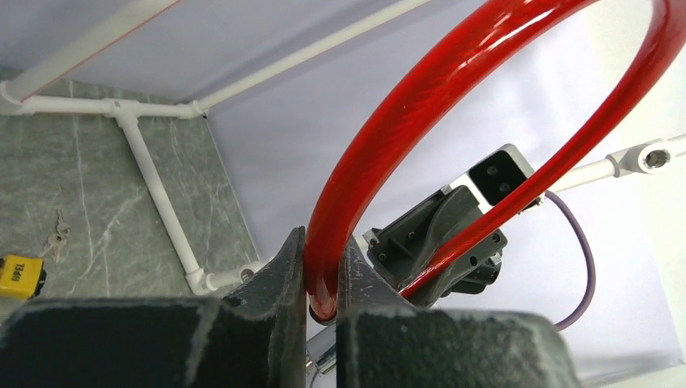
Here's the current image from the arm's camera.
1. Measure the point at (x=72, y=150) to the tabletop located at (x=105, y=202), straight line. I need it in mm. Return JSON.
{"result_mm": 94}
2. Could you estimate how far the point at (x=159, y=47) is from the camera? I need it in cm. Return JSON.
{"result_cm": 61}
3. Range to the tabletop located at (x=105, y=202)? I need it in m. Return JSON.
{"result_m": 0.57}
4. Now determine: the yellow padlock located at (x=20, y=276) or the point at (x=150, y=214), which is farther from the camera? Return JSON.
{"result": "point at (x=150, y=214)"}
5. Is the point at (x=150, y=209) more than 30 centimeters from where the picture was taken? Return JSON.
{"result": true}
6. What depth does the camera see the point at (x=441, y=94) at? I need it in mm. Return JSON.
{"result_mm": 78}
